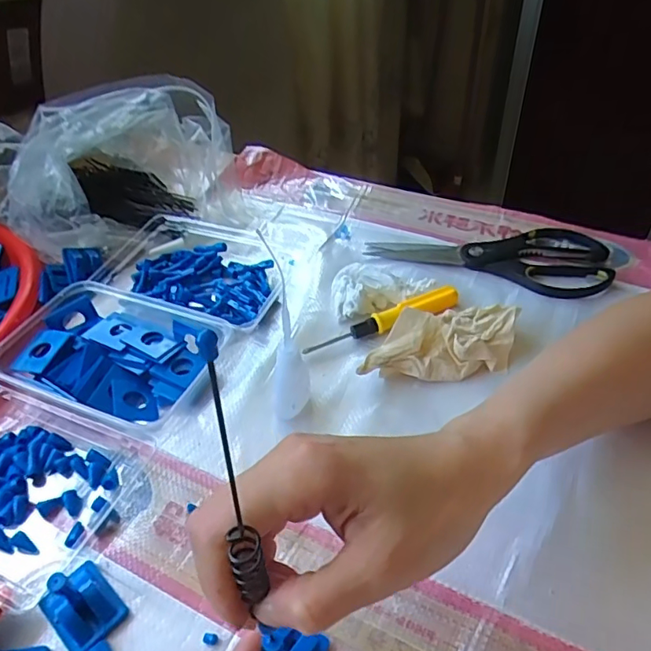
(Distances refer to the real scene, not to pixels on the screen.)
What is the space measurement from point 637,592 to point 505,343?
183mm

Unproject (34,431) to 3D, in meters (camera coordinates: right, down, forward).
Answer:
(-0.216, 0.079, 0.395)

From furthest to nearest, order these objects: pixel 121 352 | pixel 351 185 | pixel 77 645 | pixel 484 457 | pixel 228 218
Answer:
pixel 351 185 → pixel 228 218 → pixel 121 352 → pixel 77 645 → pixel 484 457

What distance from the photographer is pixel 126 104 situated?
568 millimetres

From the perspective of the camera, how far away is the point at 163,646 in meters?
0.294

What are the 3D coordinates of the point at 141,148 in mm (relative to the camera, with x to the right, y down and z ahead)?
(-213, -206, 618)

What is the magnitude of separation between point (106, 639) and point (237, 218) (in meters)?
0.403

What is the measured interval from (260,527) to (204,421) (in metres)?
0.215

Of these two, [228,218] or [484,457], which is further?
[228,218]

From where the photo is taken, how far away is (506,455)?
0.241 meters

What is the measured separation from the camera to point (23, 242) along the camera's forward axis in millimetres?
511

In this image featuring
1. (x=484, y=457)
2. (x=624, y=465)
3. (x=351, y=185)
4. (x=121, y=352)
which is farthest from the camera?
(x=351, y=185)

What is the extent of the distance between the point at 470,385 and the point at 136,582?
0.266 m

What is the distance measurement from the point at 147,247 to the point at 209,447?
258 millimetres

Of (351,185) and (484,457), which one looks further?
(351,185)

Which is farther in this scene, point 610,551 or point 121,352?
point 121,352

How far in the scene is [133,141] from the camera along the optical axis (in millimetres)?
614

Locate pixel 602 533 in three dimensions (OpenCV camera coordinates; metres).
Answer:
(0.167, 0.126, 0.321)

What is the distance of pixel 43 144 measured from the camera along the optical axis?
0.523m

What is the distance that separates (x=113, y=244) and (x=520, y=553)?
466 mm

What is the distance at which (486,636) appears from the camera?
285 mm

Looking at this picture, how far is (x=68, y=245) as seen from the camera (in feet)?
1.763

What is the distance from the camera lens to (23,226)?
20.66 inches
